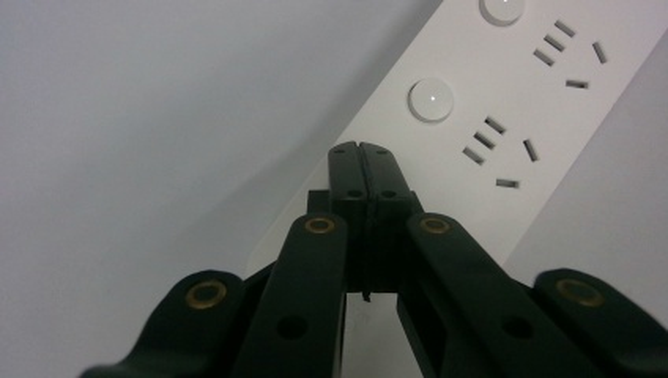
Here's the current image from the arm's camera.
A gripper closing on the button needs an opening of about 0.6 inches.
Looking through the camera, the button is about 4.5 inches away.
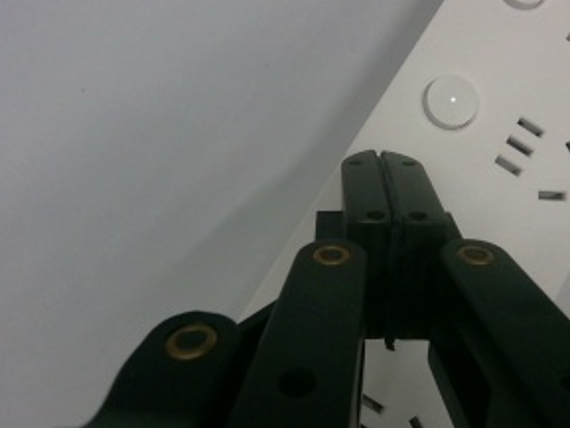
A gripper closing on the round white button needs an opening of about 0.6 inches.
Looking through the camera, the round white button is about 4.6 inches away.
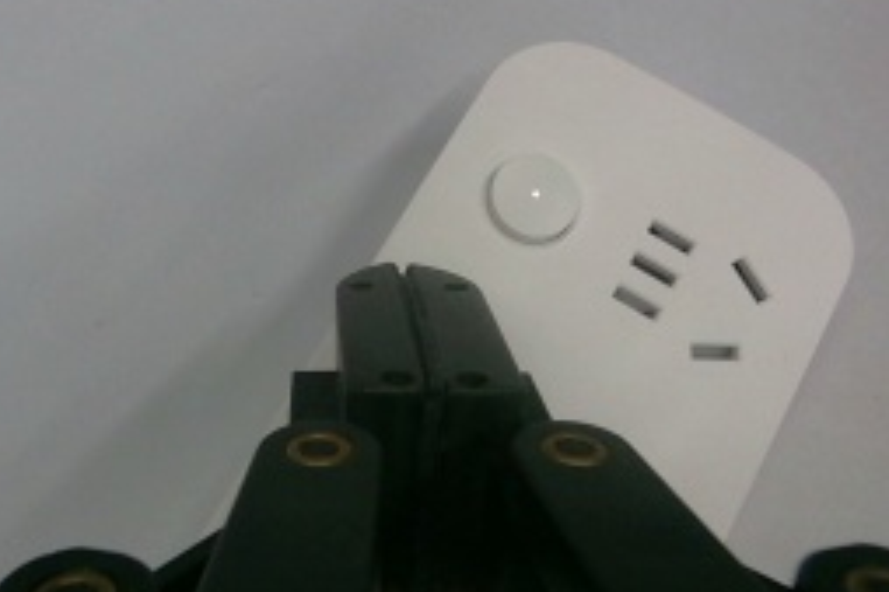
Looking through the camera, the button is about 4.9 inches away.
